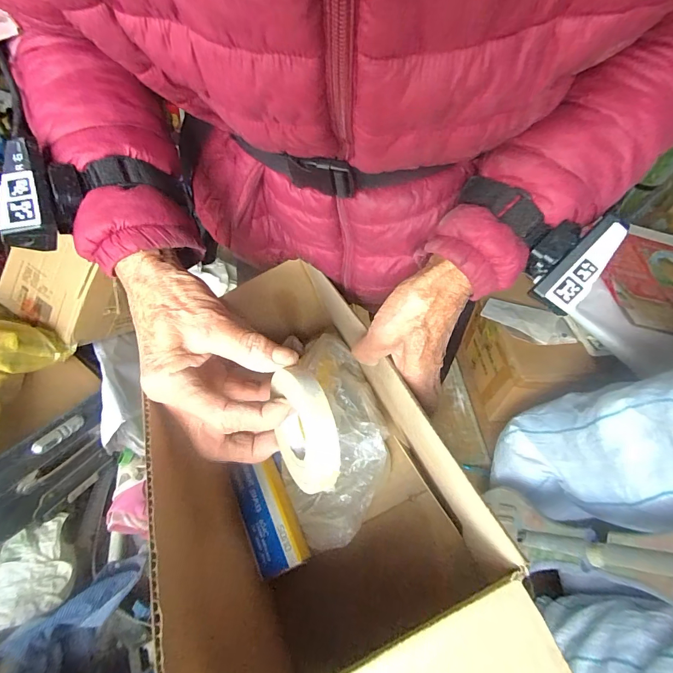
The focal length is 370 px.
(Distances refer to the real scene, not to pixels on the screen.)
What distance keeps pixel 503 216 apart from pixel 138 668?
1053mm

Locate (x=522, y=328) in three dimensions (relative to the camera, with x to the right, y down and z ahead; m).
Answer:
(0.539, -0.028, 1.132)

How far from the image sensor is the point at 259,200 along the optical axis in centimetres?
36.5

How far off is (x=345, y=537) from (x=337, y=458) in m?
0.167

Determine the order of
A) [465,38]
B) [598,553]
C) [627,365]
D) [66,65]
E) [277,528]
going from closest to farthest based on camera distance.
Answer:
[465,38], [66,65], [277,528], [598,553], [627,365]

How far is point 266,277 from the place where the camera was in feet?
1.415

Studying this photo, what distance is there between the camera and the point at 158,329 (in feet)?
0.727

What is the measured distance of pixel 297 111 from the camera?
0.175 m

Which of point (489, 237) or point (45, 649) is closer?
point (489, 237)

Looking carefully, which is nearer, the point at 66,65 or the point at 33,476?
the point at 66,65

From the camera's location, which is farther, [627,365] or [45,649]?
[627,365]

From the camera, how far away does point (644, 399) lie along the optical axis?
2.091 feet

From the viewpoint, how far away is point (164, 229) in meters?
0.252

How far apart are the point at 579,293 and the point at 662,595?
1.832ft

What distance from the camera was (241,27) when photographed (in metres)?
0.141

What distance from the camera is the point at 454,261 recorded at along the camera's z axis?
0.273m

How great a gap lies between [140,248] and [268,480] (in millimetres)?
238

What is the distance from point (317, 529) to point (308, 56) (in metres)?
0.355

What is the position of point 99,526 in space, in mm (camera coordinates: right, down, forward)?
(-607, 482, 929)

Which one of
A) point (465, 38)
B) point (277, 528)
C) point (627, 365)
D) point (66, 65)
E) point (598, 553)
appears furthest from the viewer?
point (627, 365)

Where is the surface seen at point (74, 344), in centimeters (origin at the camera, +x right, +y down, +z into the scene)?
(-63.6, 2.0, 86.3)

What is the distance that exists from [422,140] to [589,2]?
7.7cm

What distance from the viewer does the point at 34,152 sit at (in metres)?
0.231
